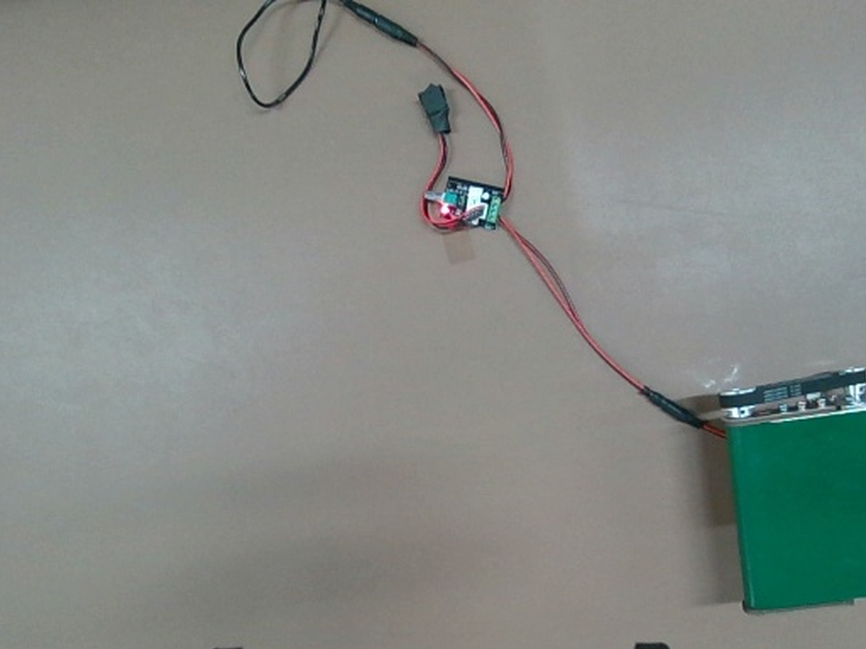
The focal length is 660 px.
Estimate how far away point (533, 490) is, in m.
0.58
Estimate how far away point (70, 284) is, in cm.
59.1
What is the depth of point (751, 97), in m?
0.53
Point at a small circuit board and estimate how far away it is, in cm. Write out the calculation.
Pixel: (471, 198)
Opposite edges: (441, 195), (499, 210)
Size in the image = √((499 − 441)² + (210 − 195)²) = 60 px
True size ≈ 5.0 cm
Distance = focal length × true size ÷ size in the image = 660 × 5.0 ÷ 60 = 55.0 cm
